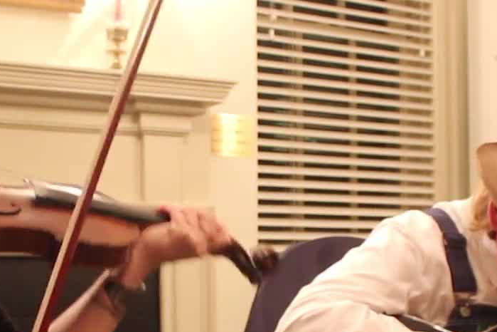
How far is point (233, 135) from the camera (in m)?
2.982
